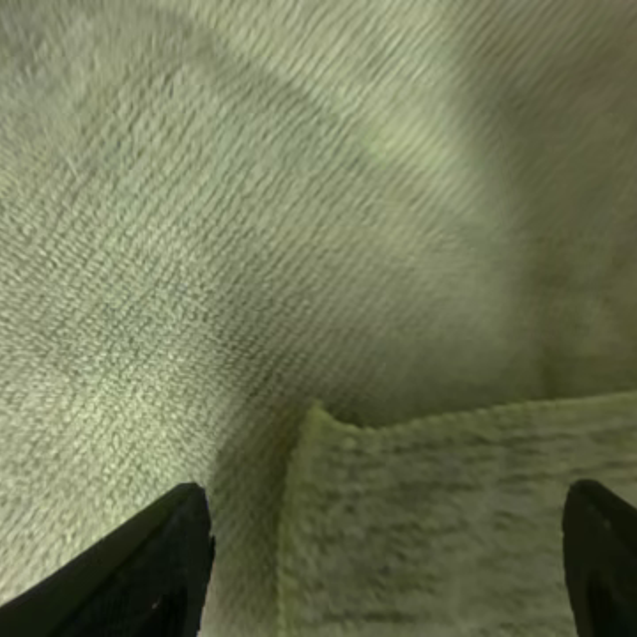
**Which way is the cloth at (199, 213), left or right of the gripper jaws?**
Left

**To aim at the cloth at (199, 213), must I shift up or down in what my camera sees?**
Up

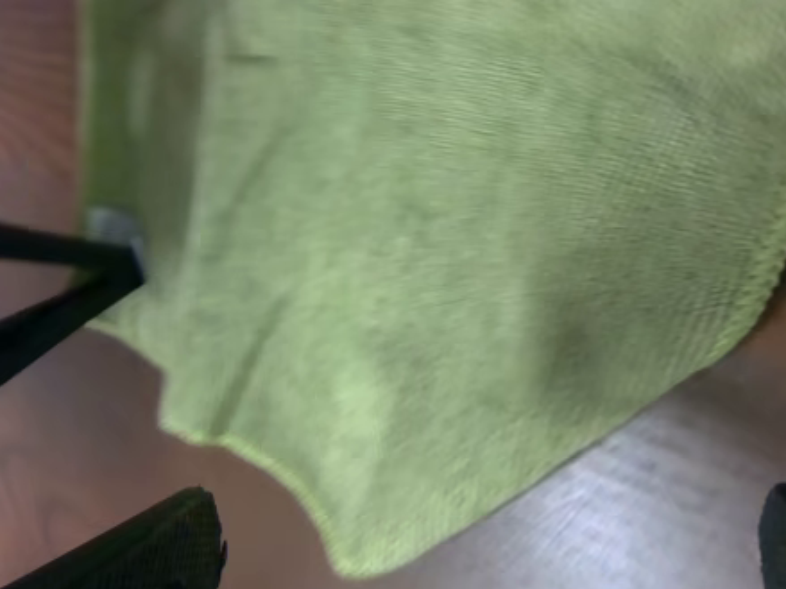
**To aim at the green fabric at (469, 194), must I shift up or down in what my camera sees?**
Up

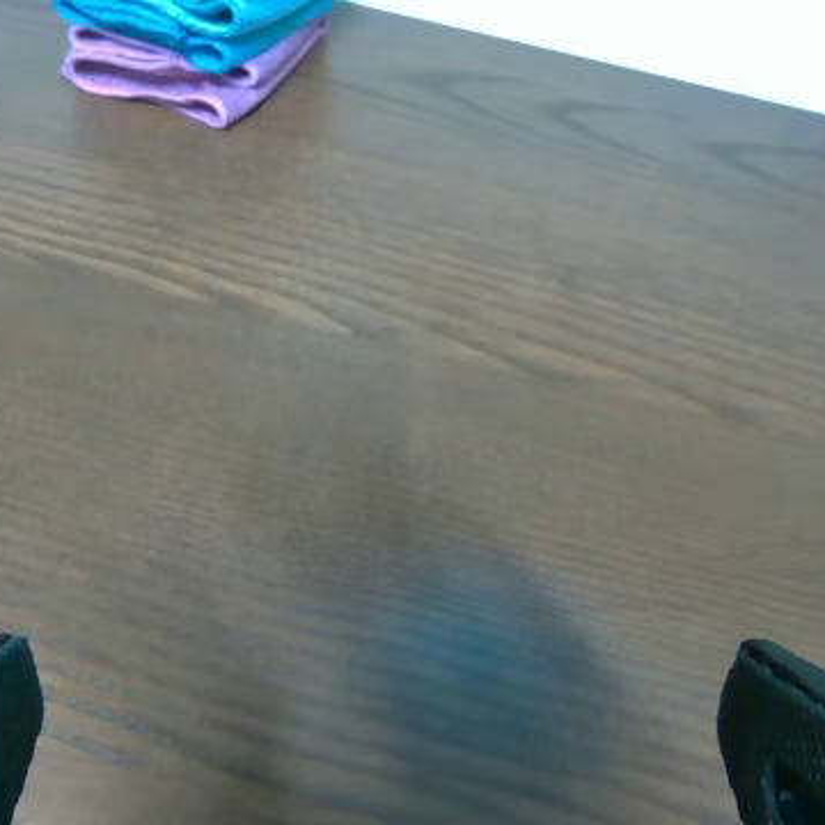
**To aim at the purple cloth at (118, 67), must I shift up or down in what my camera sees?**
Up

